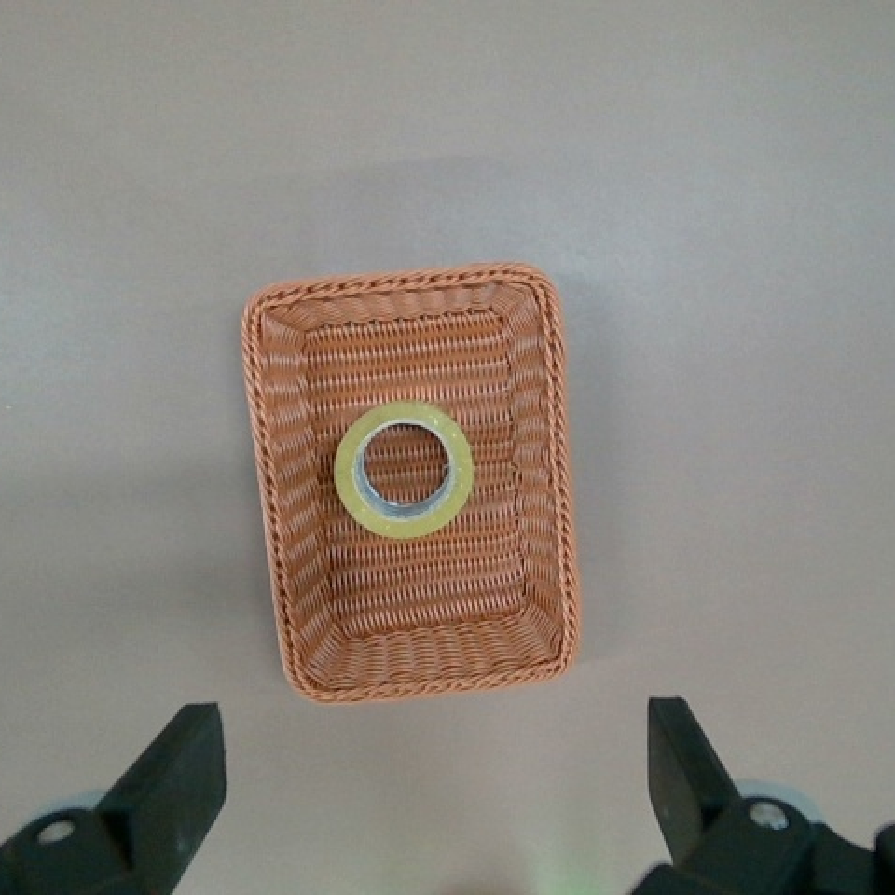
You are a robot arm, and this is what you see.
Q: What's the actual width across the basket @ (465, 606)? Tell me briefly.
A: Roughly 0.243 meters.
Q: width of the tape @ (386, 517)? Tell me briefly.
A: 0.110 meters, roughly.
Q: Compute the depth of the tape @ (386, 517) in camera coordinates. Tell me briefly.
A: 0.583 meters from the camera.
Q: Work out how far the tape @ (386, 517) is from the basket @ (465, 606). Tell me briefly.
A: About 0.126 meters, straight-line.
